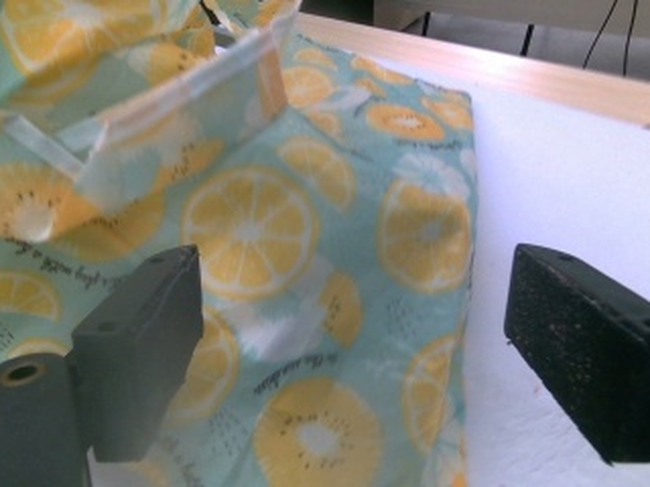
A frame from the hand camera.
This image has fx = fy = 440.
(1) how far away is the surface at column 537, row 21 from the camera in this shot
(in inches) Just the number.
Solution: 55.4
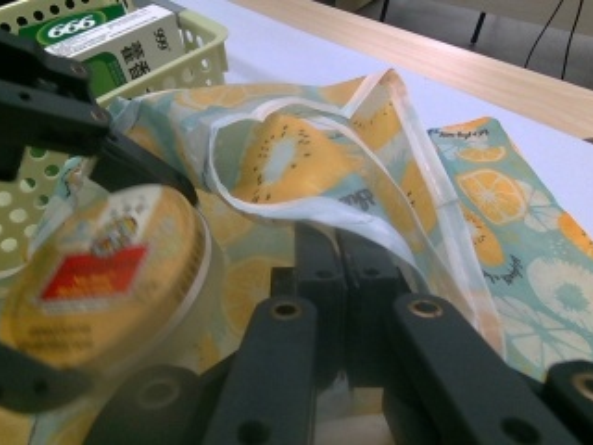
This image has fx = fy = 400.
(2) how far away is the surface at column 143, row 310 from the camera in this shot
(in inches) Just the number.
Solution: 4.3
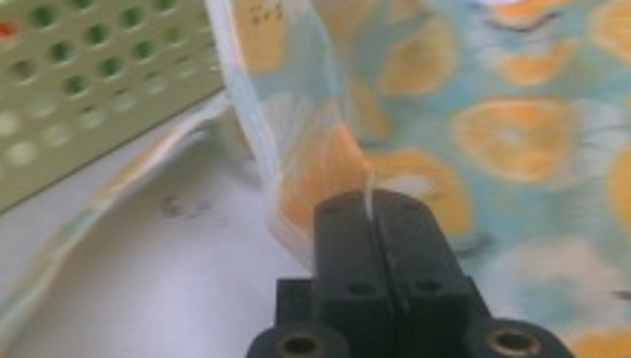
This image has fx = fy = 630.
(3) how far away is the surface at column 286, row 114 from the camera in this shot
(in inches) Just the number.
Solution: 5.2
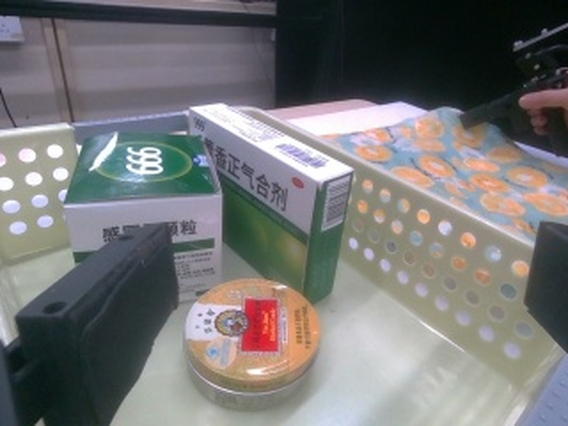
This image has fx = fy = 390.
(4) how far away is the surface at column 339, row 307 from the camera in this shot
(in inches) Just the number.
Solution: 9.8
